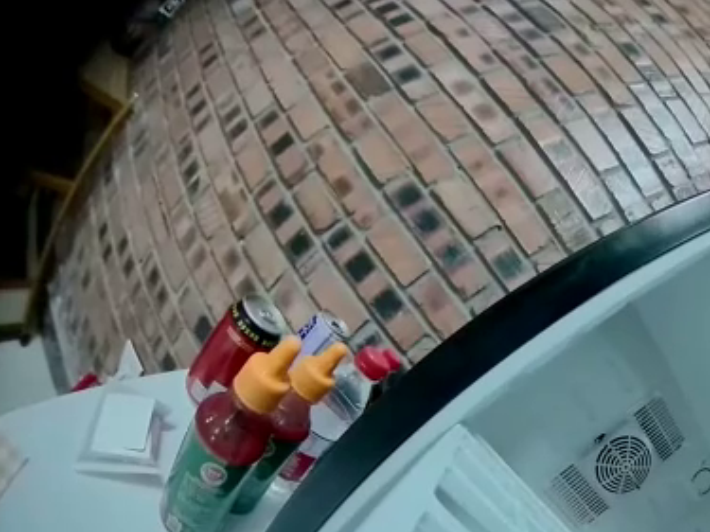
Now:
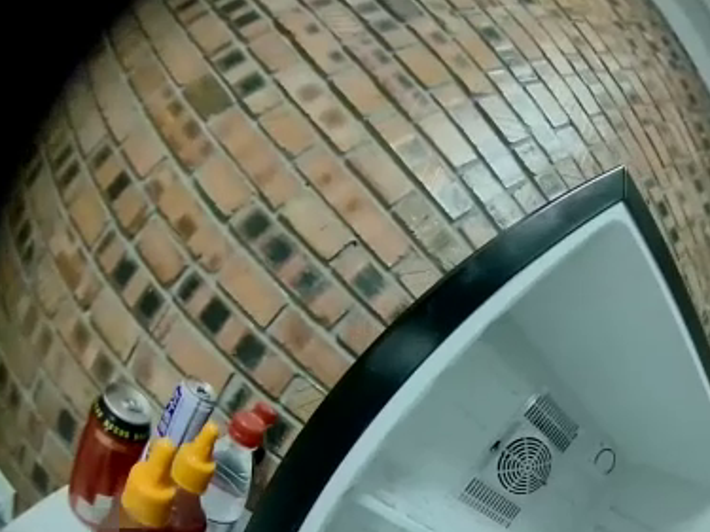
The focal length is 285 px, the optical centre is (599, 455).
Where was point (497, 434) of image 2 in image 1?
[603, 427]
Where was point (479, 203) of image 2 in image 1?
[619, 208]
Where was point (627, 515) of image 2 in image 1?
out of view
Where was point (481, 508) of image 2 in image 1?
[571, 496]
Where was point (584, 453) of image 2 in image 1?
[683, 467]
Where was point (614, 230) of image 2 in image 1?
out of view
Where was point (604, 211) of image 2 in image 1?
out of view
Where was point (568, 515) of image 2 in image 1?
[653, 527]
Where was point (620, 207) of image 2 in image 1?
out of view
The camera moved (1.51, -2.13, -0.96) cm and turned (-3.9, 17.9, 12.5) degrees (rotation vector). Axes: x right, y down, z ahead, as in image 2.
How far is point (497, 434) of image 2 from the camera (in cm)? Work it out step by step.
In image 1: (603, 427)
Lens distortion: small
Without the rotation = (603, 427) rotated by (3.9, -17.9, -12.5) degrees = (503, 415)
Shift in y = 415 - 434 = -19 px
Pixels from centre = 415 - 455 = -40 px
Depth = (focal length * move down - pixels from centre * move ahead) / shift = (285 * (-2.13) - (-40) * (-0.96)) / (-19) = (-607.05 - 38.4) / (-19) = -645.45 / (-19) = 34.0 cm
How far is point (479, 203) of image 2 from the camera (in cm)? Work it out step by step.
In image 1: (619, 208)
Lens distortion: too large to triangulate
Depth by eye ≈ 35.3 cm
